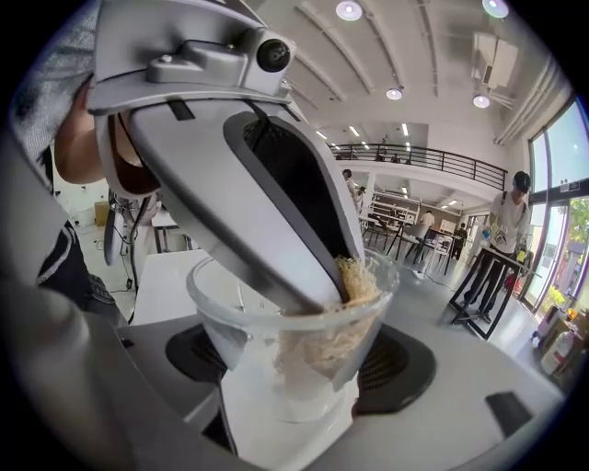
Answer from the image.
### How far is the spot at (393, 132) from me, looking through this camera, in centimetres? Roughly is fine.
The spot at (393, 132) sits about 484 centimetres away.

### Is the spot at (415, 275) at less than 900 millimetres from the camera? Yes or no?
no

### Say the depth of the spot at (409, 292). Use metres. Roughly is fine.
Depth: 1.25 metres.

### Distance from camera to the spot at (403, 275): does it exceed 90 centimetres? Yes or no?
yes

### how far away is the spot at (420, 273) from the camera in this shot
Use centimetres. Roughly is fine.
Roughly 171 centimetres from the viewpoint.

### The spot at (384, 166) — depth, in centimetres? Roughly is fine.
446 centimetres from the camera.

